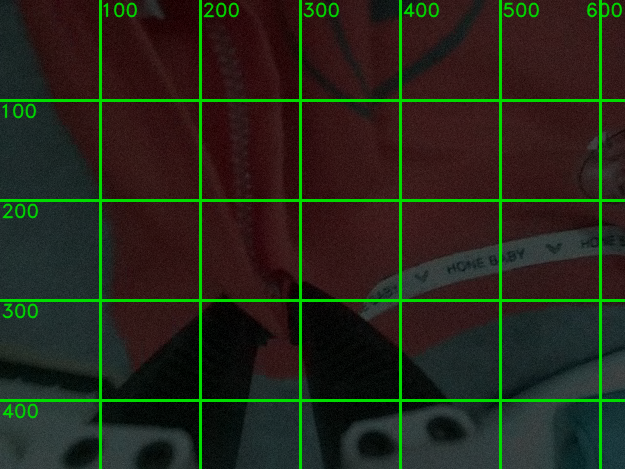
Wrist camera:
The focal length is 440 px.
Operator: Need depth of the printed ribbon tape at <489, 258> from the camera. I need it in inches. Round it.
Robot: 6 in
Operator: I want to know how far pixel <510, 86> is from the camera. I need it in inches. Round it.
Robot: 5 in
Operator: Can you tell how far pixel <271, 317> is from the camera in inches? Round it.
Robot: 5 in
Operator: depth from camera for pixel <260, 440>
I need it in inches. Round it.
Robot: 8 in
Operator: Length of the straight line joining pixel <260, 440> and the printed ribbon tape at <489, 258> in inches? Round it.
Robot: 5 in
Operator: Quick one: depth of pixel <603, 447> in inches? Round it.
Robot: 6 in
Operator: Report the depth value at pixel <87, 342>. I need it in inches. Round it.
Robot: 7 in
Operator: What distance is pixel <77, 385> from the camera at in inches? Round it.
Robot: 7 in
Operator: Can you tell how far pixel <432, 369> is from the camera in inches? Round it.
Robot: 7 in
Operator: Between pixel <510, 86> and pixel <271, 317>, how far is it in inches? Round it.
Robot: 4 in
